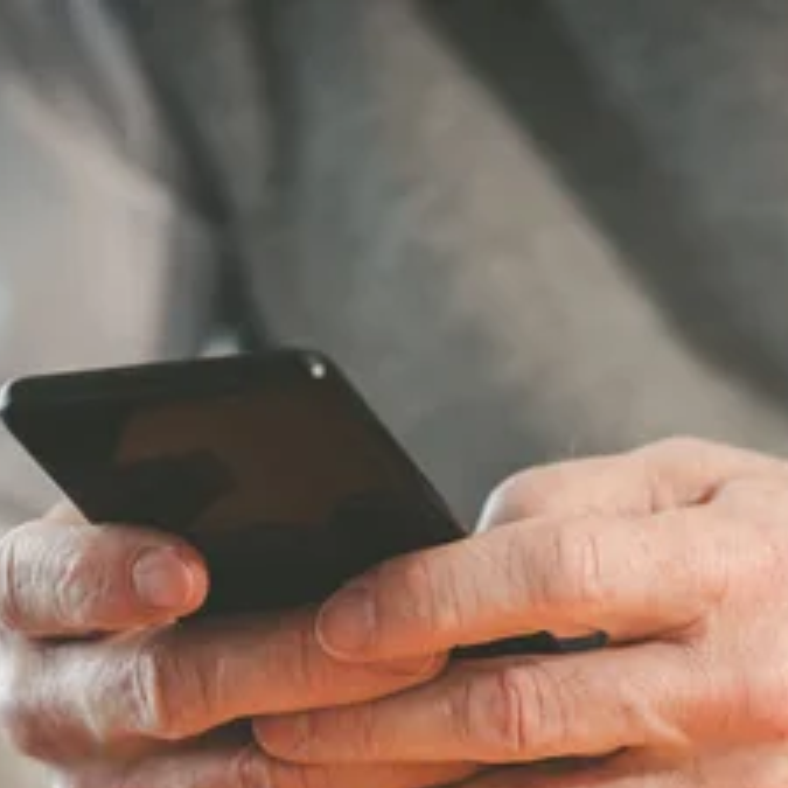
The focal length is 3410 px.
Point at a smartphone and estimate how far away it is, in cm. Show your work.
Pixel: (243, 471)
Edges: (5, 386), (600, 639)
Apparent span = sqrt((600 - 5)^2 + (639 - 386)^2) = 647 px
Actual span ≈ 11.5 cm
Distance from the camera = focal length * actual span / apparent span = 3410 * 11.5 / 647 = 60.6 cm
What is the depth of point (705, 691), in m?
0.665
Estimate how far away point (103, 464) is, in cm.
61.2
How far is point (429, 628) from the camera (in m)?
0.629
